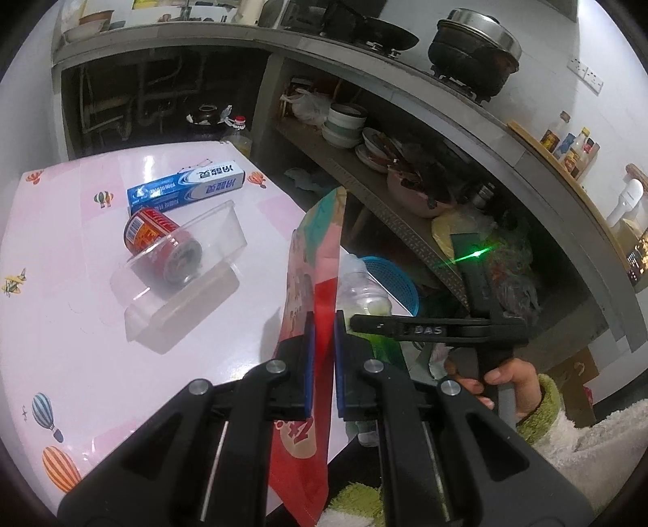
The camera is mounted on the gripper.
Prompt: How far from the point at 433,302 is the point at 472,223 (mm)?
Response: 426mm

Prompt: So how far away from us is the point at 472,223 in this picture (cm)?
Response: 67.0cm

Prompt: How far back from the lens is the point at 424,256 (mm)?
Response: 722mm

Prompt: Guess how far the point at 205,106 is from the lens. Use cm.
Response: 101.1cm

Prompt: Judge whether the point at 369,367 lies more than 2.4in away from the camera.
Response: yes

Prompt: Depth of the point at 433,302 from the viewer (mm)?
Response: 978mm

